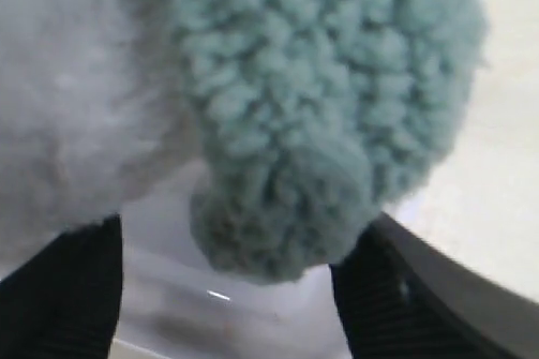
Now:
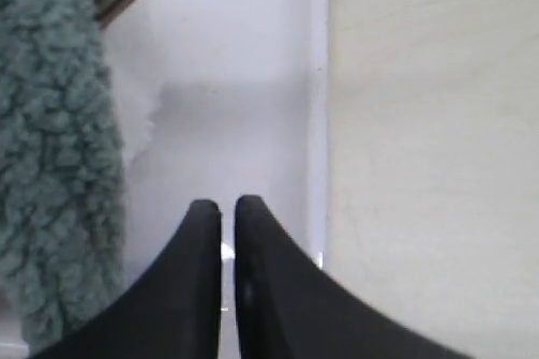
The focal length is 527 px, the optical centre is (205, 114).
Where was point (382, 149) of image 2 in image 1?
[480, 188]
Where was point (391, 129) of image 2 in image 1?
[497, 168]
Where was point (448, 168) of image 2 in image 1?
out of view
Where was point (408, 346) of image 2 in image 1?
on the gripper
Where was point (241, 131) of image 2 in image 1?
hidden
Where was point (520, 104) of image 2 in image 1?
out of view
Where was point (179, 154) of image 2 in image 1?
hidden
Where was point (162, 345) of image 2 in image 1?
on the gripper
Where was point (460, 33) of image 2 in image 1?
out of view
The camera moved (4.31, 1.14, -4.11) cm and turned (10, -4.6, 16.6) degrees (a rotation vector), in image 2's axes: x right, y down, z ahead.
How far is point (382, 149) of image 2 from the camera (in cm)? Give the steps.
Match in image 1: (480, 188)
Lens distortion: small
With the camera's turn undone = (480, 188) rotated by (-10, 4.6, -16.6) degrees = (569, 194)
Disparity in x = 569 - 382 = 187 px
Pixels from centre = 569 - 205 = 364 px
Depth = (focal length · move right - pixels from centre · move ahead) / disparity = (527 · 4.31 - 364 · (-4.11)) / 187 = (2271.37 - (-1496.04)) / 187 = 3767.41 / 187 = 20.1 cm
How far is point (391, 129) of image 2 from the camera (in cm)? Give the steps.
Match in image 1: (497, 168)
Lens distortion: small
With the camera's turn undone = (497, 168) rotated by (-10, 4.6, -16.6) degrees = (578, 168)
Disparity in x = 578 - 391 = 187 px
Pixels from centre = 578 - 205 = 373 px
Depth = (focal length · move right - pixels from centre · move ahead) / disparity = (527 · 4.31 - 373 · (-4.11)) / 187 = (2271.37 - (-1533.03)) / 187 = 3804.4 / 187 = 20.3 cm
